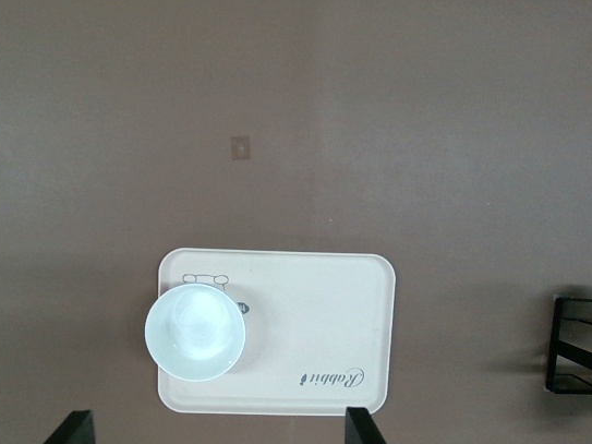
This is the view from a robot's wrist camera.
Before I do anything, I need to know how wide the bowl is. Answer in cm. Looks like 12.0cm.
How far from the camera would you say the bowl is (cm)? About 54.3cm from the camera.
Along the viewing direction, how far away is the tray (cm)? It's roughly 56.0cm from the lens.
